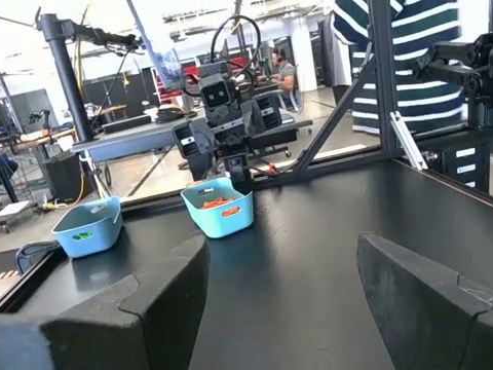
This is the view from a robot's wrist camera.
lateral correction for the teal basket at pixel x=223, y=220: left
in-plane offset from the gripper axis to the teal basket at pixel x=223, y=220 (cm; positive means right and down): [-6.2, 17.7]
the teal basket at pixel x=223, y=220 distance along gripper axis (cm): 39.1
